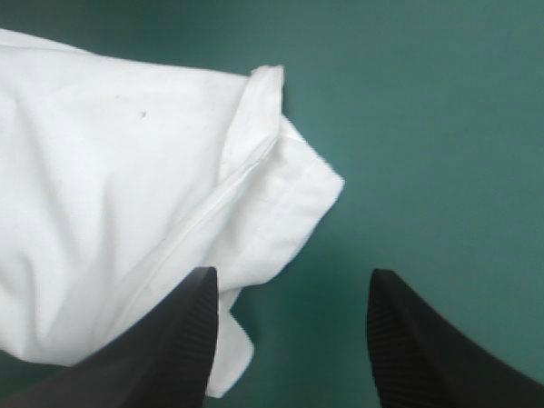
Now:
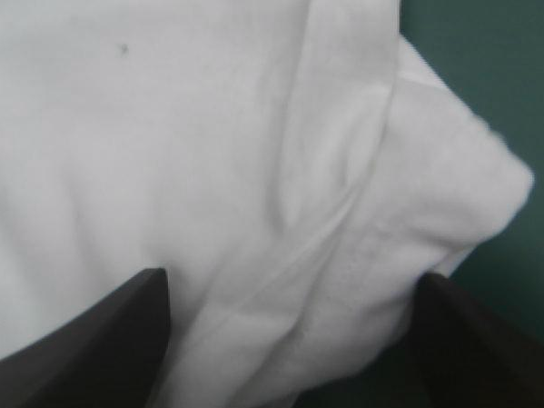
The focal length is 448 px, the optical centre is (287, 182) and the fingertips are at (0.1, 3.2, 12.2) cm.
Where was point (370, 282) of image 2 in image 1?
[278, 229]
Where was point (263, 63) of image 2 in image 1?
[215, 122]
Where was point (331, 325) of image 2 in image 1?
[256, 248]
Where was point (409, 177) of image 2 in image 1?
[293, 179]
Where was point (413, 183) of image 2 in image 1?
[295, 182]
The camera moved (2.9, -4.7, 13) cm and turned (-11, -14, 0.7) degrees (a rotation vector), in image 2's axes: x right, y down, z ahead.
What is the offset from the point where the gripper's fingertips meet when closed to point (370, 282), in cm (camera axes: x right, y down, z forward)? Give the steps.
Match in image 1: (278, 229)
Lens distortion: small
Corrected for the turn = (278, 229) rotated by (11, 14, -0.7) degrees = (390, 142)
Parallax in y = 142 - 282 = -140 px
Pixels from centre = 142 - 182 = -40 px
Depth = (focal length × move down - pixels from centre × move ahead) / parallax = (448 × (-4.7) - (-40) × 13) / (-140) = (-2105.6 - (-520)) / (-140) = -1585.6 / (-140) = 11.3 cm
Right of the camera = (x - centre x) × depth / focal length = (370 - 287) × 11.3 / 448 = 2.1 cm
Down from the camera = (y - centre y) × depth / focal length = (282 - 182) × 11.3 / 448 = 2.5 cm
From the fingertips = (right, down, depth) - fingertips = (2.1, 2.5, 11.3) - (0.1, 3.2, 12.2) = (2.0, -0.7, -0.9) cm
If I closed now, would that point be between the fingertips? yes
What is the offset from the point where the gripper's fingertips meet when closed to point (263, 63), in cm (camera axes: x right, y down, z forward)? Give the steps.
Match in image 1: (215, 122)
Lens distortion: small
Corrected for the turn = (215, 122) rotated by (11, 14, -0.7) degrees = (323, 32)
Parallax in x = 323 - 263 = 60 px
Pixels from centre = 323 - 287 = 36 px
Depth = (focal length × move right - pixels from centre × move ahead) / parallax = (448 × 2.9 - 36 × 13) / 60 = (1299.2 - 468) / 60 = 831.2 / 60 = 13.9 cm
Right of the camera = (x - centre x) × depth / focal length = (263 - 287) × 13.9 / 448 = -0.7 cm
Down from the camera = (y - centre y) × depth / focal length = (63 - 182) × 13.9 / 448 = -3.7 cm
From the fingertips = (right, down, depth) - fingertips = (-0.7, -3.7, 13.9) - (0.1, 3.2, 12.2) = (-0.8, -6.9, 1.7) cm
If I closed now, would that point be between the fingertips? no
